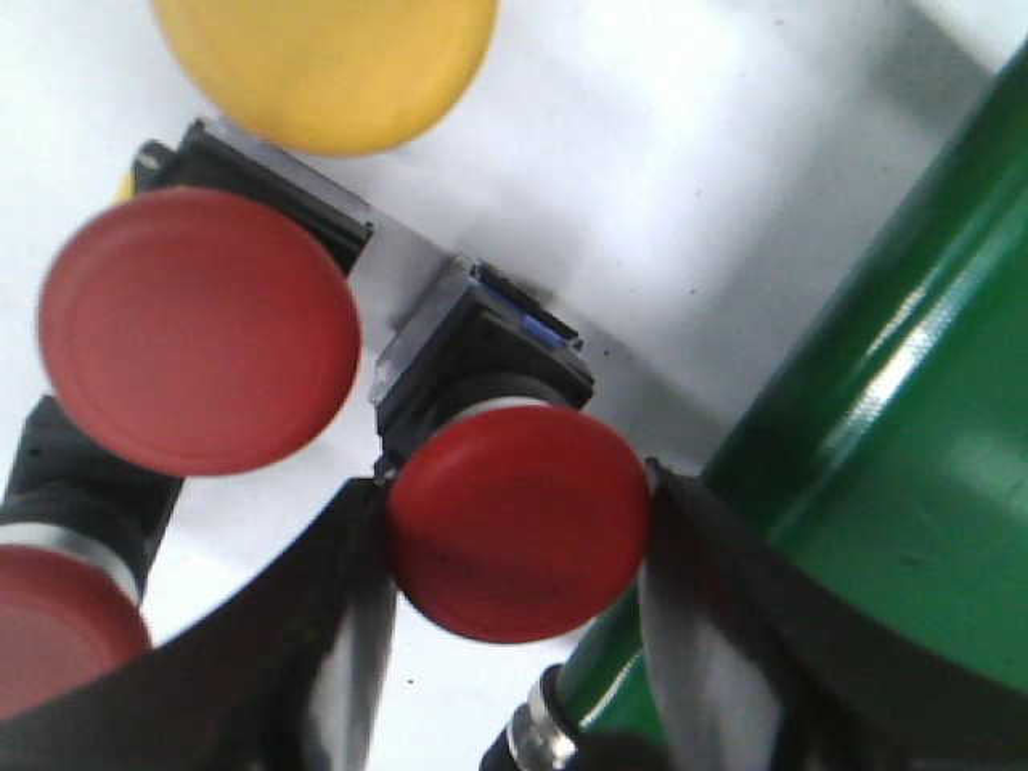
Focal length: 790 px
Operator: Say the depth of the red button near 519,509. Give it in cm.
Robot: 11.2
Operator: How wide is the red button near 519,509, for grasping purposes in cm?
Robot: 3.8
